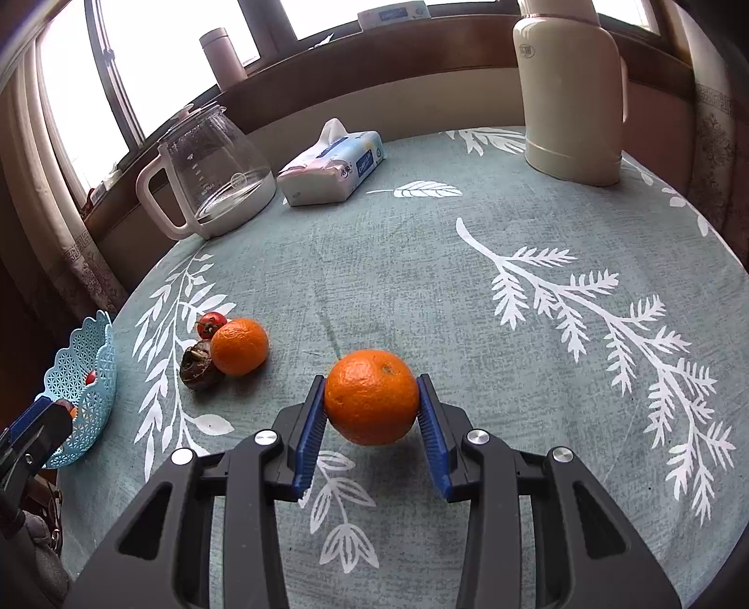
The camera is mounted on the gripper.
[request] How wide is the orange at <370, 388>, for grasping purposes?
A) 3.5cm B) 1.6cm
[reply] A)
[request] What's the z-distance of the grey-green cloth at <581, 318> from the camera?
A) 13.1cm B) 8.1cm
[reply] A)
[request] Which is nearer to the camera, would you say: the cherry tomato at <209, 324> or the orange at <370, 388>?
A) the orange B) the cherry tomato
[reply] A)
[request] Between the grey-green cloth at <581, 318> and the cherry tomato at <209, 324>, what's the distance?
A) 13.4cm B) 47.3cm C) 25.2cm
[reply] C)
